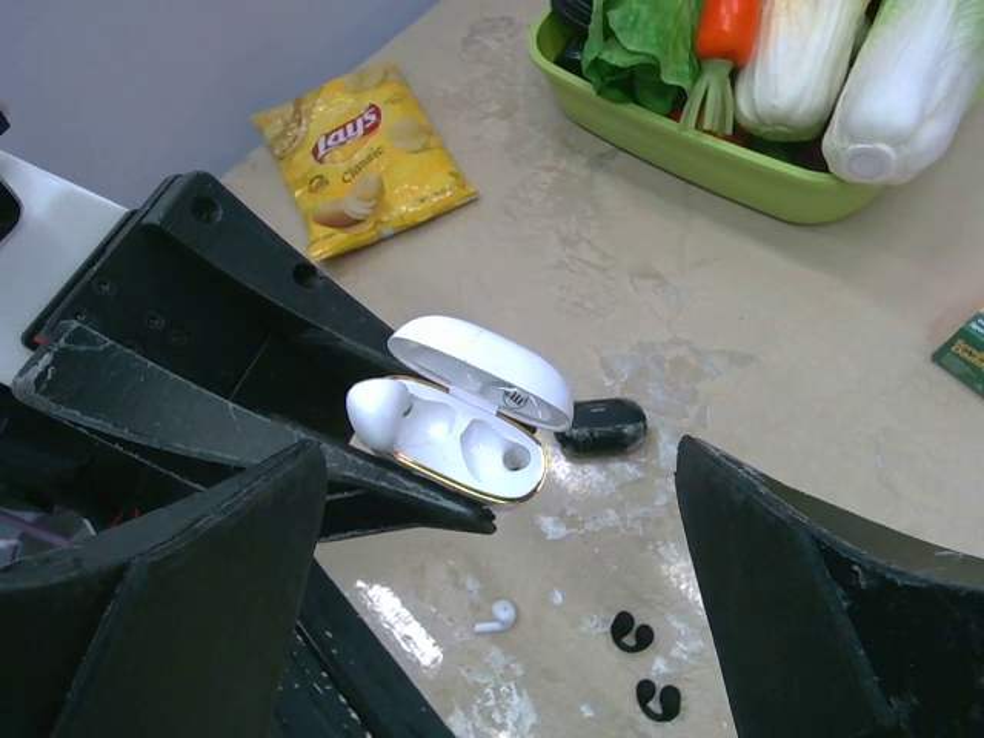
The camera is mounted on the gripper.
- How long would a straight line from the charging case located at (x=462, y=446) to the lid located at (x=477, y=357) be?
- Estimated: 2.5 cm.
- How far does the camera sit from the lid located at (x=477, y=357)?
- 15.3 cm from the camera.
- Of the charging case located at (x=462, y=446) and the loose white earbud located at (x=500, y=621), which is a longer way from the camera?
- The loose white earbud, by depth.
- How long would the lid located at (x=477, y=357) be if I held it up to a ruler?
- Roughly 4.9 cm.
